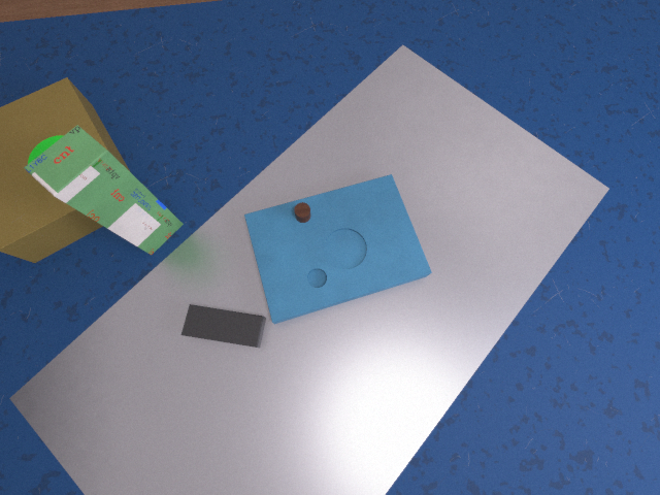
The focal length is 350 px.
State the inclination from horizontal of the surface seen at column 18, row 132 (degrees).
0 degrees
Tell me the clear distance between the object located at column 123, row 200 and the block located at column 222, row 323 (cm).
7.0 cm
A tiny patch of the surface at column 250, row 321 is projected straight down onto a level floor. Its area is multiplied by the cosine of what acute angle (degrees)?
1 degree
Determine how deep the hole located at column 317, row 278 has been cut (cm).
0.6 cm
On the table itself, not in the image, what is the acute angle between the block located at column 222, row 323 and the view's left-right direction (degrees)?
9 degrees
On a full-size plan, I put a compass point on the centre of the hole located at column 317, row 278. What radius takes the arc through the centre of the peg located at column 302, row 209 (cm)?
6.4 cm
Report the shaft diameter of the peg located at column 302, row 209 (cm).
1.5 cm
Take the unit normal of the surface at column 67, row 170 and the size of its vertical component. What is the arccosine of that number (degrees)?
0 degrees
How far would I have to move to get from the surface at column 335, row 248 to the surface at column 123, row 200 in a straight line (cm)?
18.2 cm
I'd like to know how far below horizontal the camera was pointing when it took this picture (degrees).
72 degrees
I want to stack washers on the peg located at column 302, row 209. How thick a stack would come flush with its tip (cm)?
1.5 cm
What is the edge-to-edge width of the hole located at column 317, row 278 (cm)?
1.8 cm
